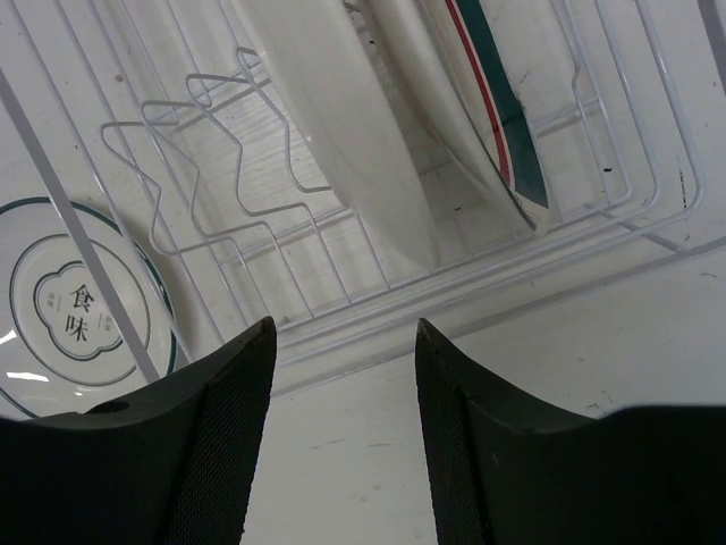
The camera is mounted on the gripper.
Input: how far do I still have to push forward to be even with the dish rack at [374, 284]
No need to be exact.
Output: About 0.12 metres
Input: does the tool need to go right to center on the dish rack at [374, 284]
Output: Yes
